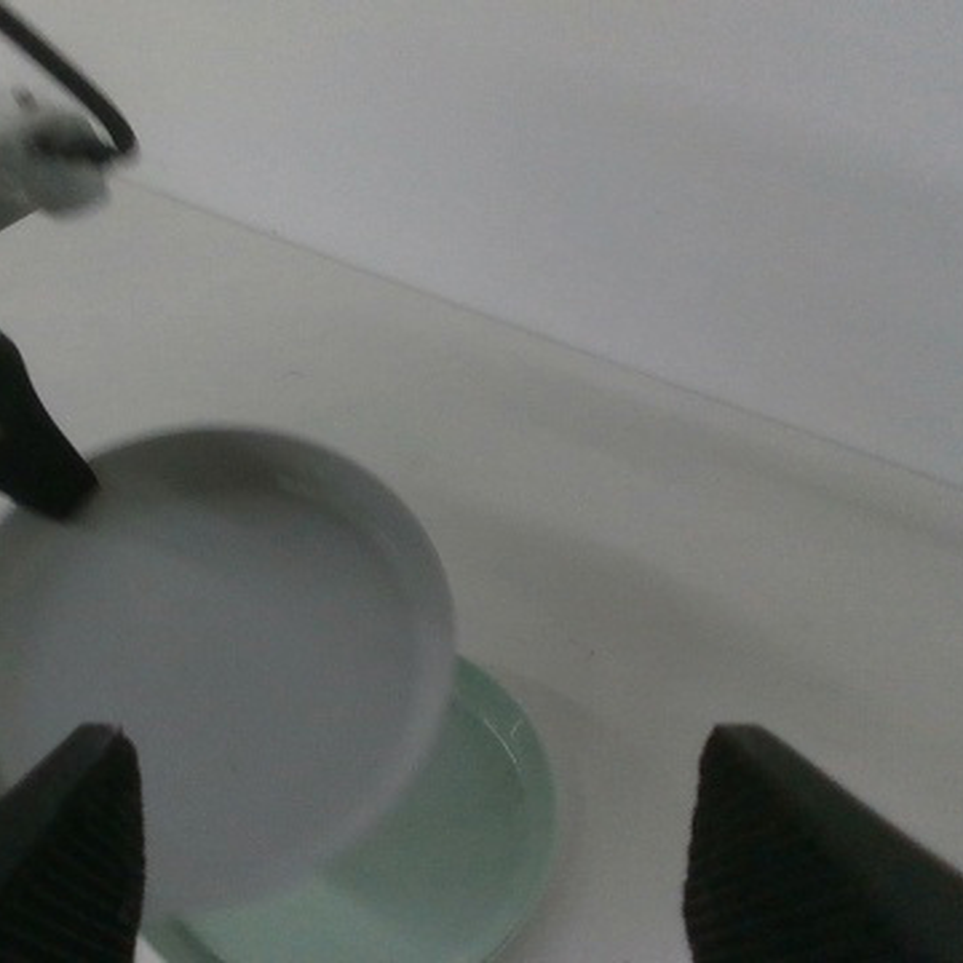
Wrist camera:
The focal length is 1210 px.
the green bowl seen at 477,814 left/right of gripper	Right
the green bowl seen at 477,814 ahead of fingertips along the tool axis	33.0 centimeters
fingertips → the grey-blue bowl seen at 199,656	33.2 centimeters
